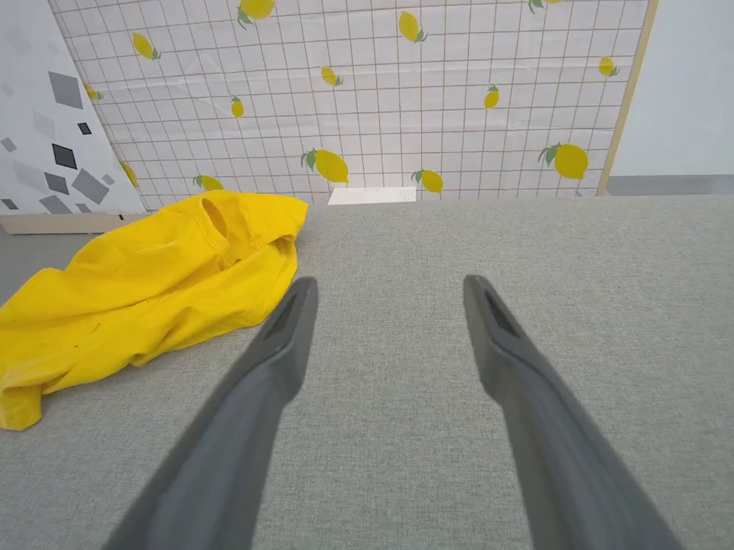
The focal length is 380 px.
- point (723,358) or the garment at (141,290) nearer to camera
- Point (723,358)
- the speckled panel at (4,114) or point (716,363) nearer to camera
- Point (716,363)
- point (283,503) or point (682,247) nearer to camera
- Point (283,503)
- point (104,56) or point (89,430) nearer to camera
- Point (89,430)
